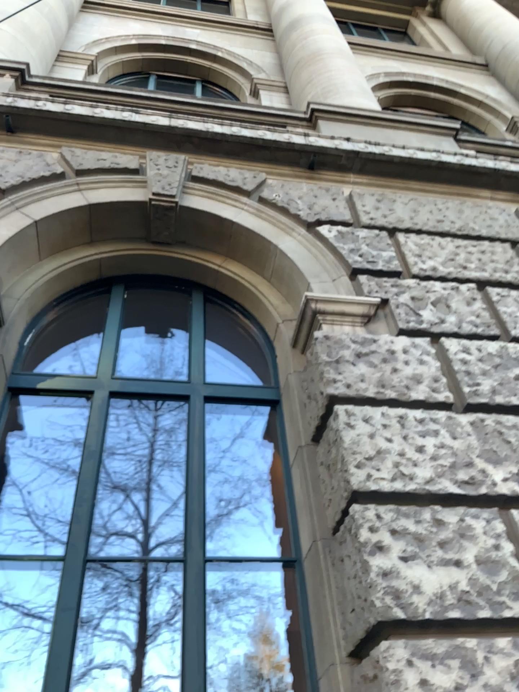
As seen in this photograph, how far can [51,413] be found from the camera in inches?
179

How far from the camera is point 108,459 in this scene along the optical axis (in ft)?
10.1

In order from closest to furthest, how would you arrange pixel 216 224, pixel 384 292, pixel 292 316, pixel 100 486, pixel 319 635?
pixel 319 635 → pixel 100 486 → pixel 384 292 → pixel 292 316 → pixel 216 224

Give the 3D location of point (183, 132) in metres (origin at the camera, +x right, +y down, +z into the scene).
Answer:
(-0.54, -1.49, 4.18)

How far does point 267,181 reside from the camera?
4.10 metres

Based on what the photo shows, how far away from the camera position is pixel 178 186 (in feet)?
12.9

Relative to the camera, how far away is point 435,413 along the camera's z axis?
2.73 metres

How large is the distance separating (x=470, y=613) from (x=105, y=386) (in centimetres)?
217

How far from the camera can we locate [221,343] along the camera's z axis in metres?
4.62

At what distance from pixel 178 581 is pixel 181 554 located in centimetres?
12

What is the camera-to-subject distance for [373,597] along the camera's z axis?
2.12 meters

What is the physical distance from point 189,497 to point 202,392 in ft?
2.27

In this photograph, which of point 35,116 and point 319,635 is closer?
point 319,635

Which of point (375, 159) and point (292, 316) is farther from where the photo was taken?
point (375, 159)

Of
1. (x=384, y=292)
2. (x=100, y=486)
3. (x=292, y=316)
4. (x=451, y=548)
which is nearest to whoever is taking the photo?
(x=451, y=548)

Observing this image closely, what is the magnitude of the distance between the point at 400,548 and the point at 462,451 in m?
0.61

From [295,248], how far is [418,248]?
0.82 m

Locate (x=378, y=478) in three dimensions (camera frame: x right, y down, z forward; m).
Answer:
(0.50, 0.58, 2.42)

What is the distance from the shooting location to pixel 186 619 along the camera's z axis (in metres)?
2.52

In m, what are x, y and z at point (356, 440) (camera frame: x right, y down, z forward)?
(0.43, 0.44, 2.53)

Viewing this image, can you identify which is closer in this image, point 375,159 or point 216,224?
point 216,224

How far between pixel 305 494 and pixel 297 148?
8.67 ft

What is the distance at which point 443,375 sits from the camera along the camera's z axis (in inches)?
115
